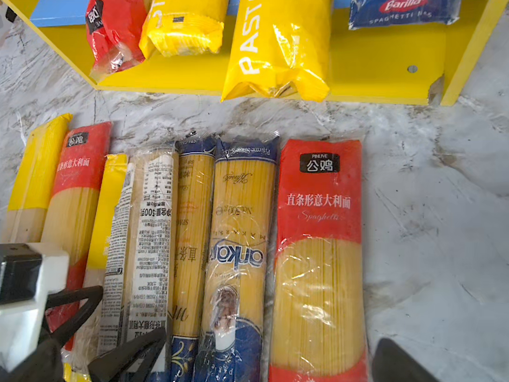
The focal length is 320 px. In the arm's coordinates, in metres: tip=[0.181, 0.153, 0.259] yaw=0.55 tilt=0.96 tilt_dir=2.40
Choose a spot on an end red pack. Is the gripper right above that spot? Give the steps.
End red pack: pixel (318, 268)
Going straight down, the gripper lands at: (302, 341)
Gap right in the image ≈ 0.022 m
Gap up in the image ≈ 0.058 m
Image right, in the arm's axes = (cos(yaw), sin(yaw)) = (cos(0.55), sin(0.55)) = (0.853, 0.523)
Image up, in the arm's axes = (-sin(yaw), cos(yaw)) = (-0.523, 0.853)
Move = gap right × image right + gap up × image up = 0.022 × (0.853, 0.523) + 0.058 × (-0.523, 0.853) = (-0.012, 0.061) m
New position = tip + move = (0.181, 0.153) + (-0.012, 0.061) = (0.169, 0.214) m
Length of the move = √((-0.012)² + 0.061²) = 0.062 m
Lined up (within 0.02 m)? 0.062 ≥ 0.02, so no
